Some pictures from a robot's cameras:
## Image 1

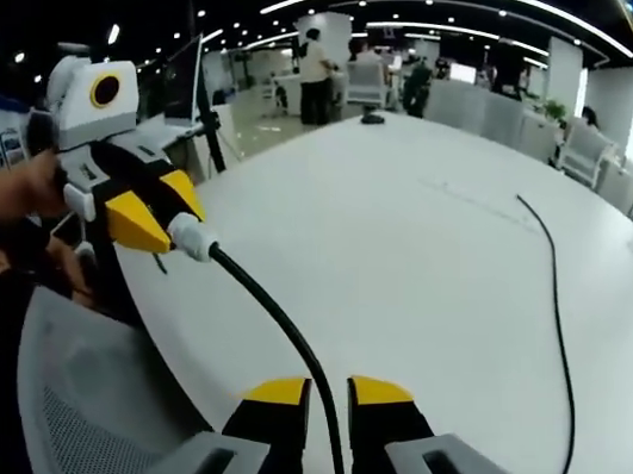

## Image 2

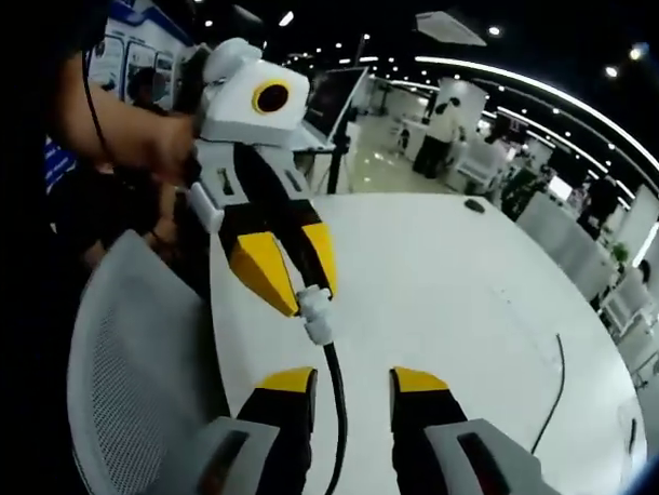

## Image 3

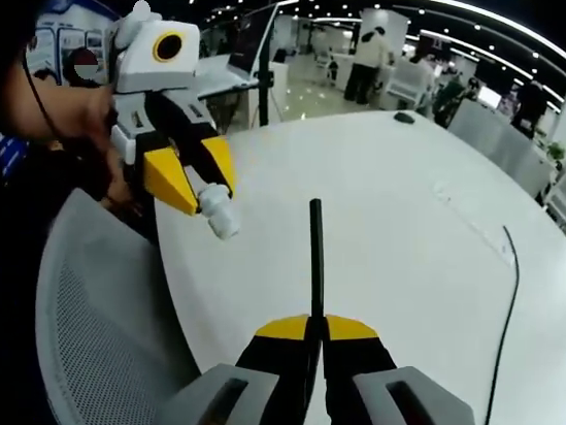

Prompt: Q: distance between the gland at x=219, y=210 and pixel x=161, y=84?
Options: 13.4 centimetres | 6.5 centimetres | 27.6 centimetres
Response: 13.4 centimetres

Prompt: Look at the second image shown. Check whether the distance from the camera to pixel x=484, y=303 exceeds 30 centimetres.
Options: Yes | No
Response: Yes

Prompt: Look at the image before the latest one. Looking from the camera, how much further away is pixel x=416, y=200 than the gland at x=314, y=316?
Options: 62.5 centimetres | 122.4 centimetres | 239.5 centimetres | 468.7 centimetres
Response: 62.5 centimetres

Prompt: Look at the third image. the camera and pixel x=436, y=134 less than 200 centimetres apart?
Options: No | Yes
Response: Yes

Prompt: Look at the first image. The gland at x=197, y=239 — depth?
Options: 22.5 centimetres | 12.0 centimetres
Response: 12.0 centimetres

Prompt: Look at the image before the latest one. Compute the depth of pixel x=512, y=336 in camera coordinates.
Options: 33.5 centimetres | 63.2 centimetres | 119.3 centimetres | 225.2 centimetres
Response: 33.5 centimetres

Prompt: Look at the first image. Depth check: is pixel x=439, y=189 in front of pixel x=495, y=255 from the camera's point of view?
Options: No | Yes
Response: No

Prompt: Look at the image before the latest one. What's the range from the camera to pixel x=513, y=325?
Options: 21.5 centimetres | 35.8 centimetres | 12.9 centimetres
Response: 35.8 centimetres

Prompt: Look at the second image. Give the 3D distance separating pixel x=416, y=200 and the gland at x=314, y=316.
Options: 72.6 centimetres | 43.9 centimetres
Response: 72.6 centimetres

